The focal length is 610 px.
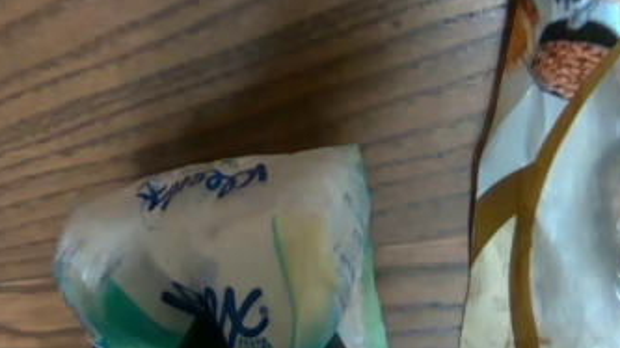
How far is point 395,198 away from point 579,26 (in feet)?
0.172

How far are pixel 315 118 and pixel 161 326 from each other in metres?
0.057

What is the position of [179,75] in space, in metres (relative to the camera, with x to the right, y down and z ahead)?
(-0.031, -0.023, 0.138)

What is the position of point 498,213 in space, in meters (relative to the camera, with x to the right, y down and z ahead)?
(0.040, 0.008, 0.133)

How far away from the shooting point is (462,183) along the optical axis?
0.135 meters

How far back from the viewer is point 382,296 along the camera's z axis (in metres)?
0.146

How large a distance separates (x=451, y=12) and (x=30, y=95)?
10.2 cm

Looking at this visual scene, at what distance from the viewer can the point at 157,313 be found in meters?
0.104

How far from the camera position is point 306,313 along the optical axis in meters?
0.082

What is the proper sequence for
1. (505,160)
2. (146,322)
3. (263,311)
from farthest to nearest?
(505,160), (146,322), (263,311)

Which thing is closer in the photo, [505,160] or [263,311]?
[263,311]

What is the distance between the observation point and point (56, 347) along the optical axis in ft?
0.534

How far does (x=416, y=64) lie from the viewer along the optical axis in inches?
5.13

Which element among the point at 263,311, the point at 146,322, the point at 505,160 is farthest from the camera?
the point at 505,160

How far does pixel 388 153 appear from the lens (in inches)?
5.36

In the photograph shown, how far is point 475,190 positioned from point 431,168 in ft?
0.035

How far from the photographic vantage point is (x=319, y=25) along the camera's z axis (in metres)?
0.131

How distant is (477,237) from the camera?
0.137 m

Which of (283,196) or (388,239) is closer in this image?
(283,196)

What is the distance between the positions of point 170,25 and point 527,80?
78 mm

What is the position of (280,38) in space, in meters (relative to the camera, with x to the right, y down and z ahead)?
(-0.007, -0.030, 0.133)

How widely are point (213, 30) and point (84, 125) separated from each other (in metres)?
0.041

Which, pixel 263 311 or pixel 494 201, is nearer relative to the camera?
pixel 263 311
